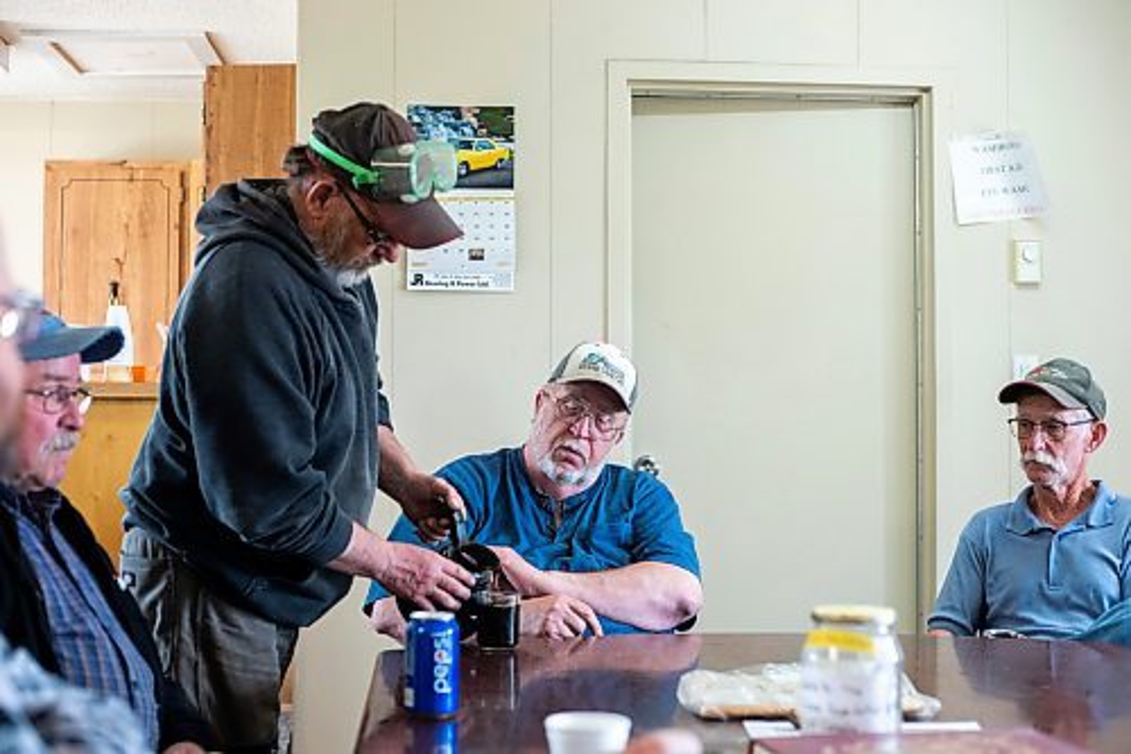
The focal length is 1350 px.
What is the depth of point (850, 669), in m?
1.299
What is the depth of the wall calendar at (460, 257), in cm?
341.0
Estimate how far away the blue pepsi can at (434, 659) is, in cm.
170.5
